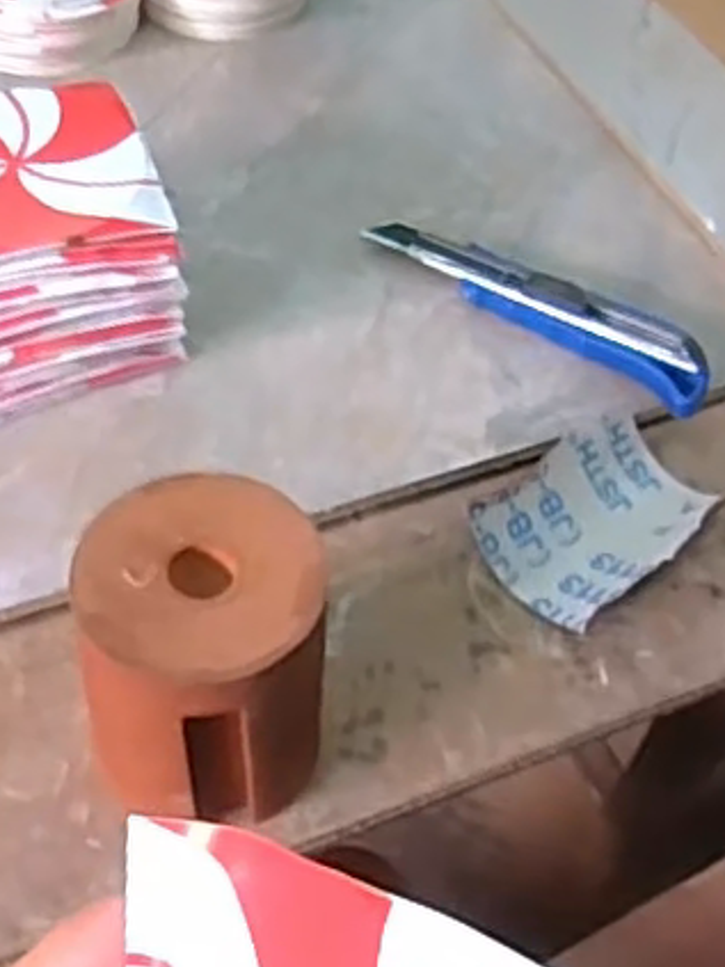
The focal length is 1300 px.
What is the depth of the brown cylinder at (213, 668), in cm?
42.5
